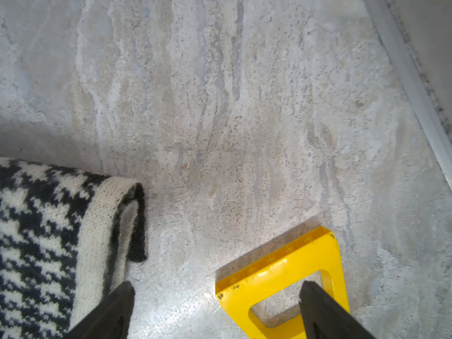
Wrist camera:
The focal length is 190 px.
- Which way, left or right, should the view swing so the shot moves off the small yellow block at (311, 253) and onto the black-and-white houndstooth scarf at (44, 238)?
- Left.
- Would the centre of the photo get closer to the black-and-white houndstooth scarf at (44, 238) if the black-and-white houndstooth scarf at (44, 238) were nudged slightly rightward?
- Yes.
